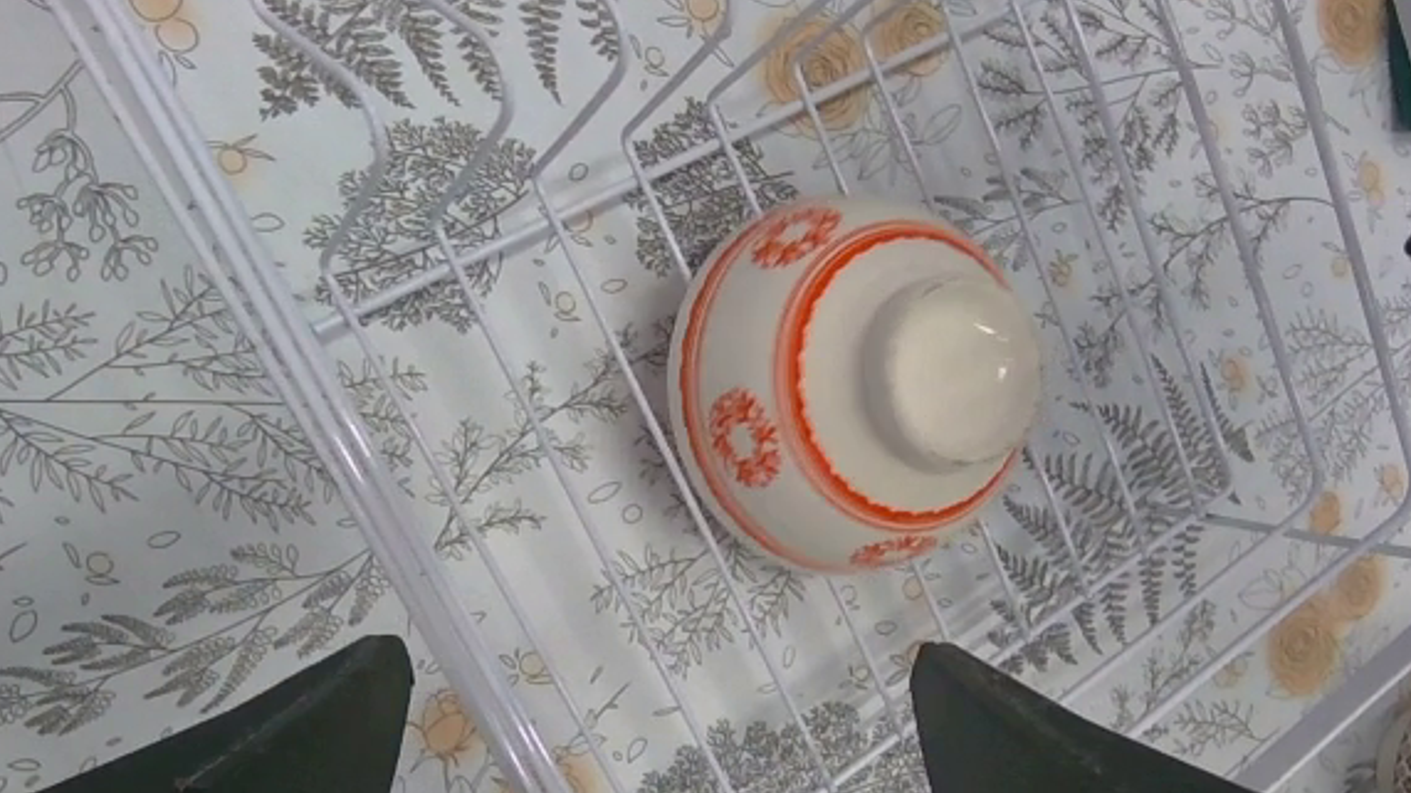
**Question:** Hey, how wide's the red-white patterned bowl at pixel (861, 391), in centimeters?
**Answer:** 10.0

**Question:** What's the camera depth reading for the red-white patterned bowl at pixel (861, 391), in centimeters?
**Answer:** 24.1

